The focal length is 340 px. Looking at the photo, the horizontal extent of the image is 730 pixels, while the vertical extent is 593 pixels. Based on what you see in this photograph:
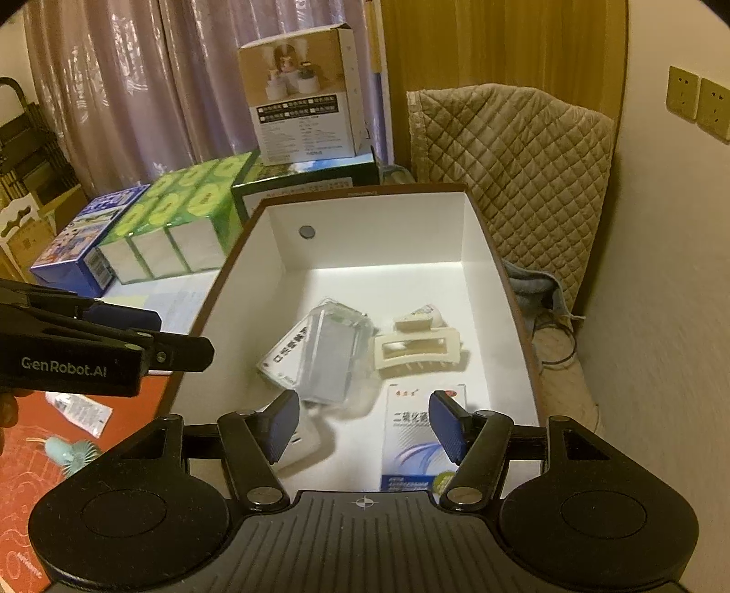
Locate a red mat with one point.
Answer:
(28, 465)

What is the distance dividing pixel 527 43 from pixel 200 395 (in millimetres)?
718

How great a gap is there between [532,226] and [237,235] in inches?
21.67

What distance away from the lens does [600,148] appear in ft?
1.574

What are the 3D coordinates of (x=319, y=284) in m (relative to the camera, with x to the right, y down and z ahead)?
(-0.057, -0.040, 0.437)

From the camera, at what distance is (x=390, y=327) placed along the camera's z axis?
375 mm

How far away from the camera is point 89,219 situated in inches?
21.32

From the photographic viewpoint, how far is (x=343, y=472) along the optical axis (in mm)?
269

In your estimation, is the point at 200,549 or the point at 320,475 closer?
the point at 200,549

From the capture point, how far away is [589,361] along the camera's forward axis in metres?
0.751

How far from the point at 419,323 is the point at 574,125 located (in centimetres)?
51.1

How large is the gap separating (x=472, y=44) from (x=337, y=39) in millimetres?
299

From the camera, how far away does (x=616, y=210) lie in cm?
58.6

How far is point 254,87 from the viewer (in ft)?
1.142

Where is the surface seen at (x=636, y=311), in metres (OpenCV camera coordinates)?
(0.581, -0.009, 0.558)

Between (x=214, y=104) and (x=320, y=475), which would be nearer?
(x=320, y=475)

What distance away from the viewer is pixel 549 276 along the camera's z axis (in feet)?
2.133

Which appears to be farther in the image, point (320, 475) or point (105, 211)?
point (105, 211)

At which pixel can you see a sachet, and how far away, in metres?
(80,411), 0.319 metres
